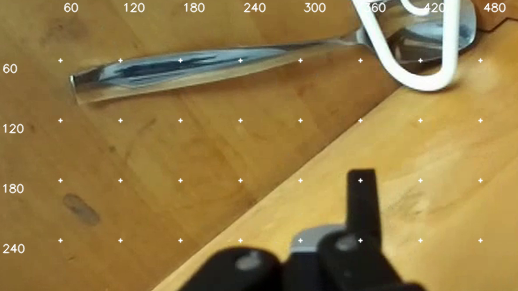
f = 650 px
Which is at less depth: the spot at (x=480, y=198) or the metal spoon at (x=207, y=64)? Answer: The spot at (x=480, y=198)
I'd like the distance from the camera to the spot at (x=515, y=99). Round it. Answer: 0.29 m
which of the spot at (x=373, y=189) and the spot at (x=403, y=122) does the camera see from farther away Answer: The spot at (x=403, y=122)
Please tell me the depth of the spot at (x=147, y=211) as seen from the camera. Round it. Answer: 0.32 m
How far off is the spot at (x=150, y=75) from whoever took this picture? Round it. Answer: 0.30 m
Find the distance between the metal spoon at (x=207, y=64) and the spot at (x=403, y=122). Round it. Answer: 0.11 m
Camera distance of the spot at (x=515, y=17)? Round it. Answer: 0.34 m
